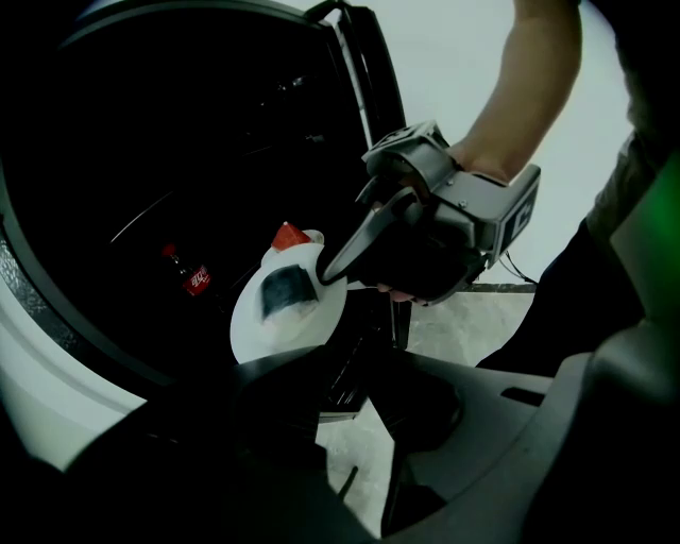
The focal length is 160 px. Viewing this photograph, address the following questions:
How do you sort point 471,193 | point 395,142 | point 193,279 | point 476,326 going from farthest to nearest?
1. point 476,326
2. point 193,279
3. point 395,142
4. point 471,193

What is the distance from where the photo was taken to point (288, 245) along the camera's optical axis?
305 mm

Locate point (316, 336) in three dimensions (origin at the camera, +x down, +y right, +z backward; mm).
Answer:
(53, -21, -123)

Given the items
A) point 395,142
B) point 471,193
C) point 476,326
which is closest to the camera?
point 471,193

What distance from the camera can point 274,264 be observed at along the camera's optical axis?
188mm

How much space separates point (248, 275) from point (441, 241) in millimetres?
376

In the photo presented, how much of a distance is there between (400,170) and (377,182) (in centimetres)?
2.1

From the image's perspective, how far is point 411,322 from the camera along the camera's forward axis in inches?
31.82

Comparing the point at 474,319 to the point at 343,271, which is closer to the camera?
the point at 343,271

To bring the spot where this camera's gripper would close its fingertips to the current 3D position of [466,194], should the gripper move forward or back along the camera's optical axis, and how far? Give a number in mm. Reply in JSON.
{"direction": "back", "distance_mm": 35}

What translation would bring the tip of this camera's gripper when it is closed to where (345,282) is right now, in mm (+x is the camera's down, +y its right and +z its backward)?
(-43, -5, -29)

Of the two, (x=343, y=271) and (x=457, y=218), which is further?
(x=343, y=271)

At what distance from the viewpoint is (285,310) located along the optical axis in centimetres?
13.4

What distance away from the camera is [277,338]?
13.1 centimetres

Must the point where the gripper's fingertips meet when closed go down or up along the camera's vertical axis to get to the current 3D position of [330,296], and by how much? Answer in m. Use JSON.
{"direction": "up", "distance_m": 0.030}

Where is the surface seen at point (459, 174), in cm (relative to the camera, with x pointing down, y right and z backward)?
(-6.1, 7.5, -8.0)

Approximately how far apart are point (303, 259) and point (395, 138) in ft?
0.485

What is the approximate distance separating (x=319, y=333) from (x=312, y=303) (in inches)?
1.05

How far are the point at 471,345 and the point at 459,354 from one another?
7.9 centimetres

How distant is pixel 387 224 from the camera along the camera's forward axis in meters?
0.117

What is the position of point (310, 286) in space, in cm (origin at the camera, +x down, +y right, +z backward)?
(1.5, -3.0, -14.9)

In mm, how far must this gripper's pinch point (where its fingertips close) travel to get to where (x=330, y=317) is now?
29

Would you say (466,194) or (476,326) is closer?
(466,194)

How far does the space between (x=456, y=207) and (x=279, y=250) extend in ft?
1.016

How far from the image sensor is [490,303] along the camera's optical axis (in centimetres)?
71.8

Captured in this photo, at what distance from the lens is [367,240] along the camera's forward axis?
11.9 cm

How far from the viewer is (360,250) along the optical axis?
4.86 inches
